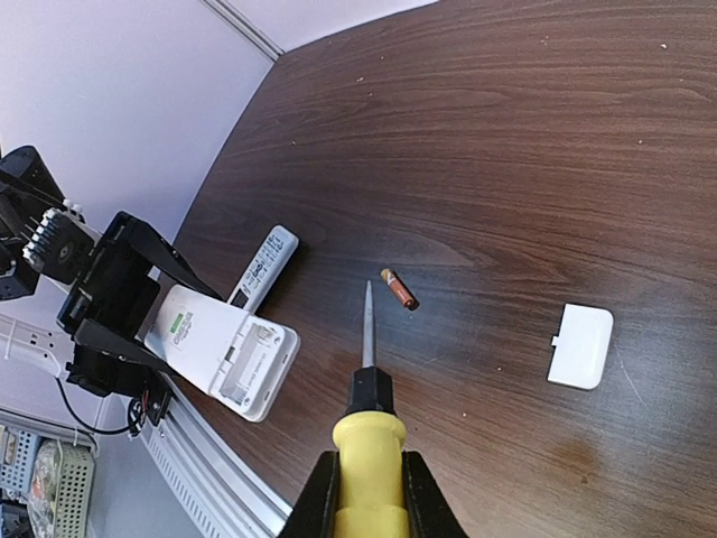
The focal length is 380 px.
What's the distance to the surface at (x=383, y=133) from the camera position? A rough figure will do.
Depth: 0.44 metres.
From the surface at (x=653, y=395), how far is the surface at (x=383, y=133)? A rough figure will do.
Roughly 0.39 metres.
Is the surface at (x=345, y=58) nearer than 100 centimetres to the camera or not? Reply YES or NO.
YES
